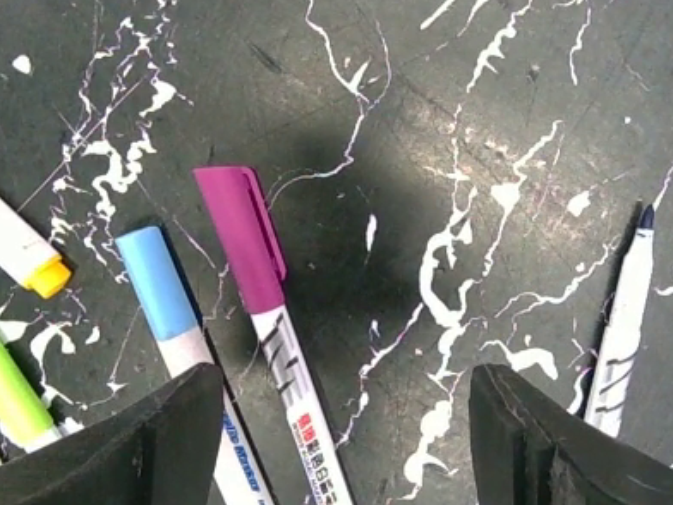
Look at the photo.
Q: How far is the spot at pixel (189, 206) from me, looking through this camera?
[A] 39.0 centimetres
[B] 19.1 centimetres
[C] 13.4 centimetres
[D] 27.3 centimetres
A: [B] 19.1 centimetres
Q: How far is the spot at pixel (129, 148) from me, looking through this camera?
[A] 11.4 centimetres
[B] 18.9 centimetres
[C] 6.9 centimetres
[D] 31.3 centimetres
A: [B] 18.9 centimetres
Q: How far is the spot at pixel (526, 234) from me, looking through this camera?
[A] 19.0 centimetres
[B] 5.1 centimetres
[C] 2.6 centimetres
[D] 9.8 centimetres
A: [A] 19.0 centimetres
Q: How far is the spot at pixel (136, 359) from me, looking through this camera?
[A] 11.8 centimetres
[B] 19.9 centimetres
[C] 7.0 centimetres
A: [B] 19.9 centimetres
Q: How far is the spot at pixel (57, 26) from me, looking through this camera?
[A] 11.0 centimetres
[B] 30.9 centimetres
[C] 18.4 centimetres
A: [C] 18.4 centimetres
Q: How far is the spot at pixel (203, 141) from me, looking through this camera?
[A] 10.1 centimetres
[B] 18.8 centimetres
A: [B] 18.8 centimetres
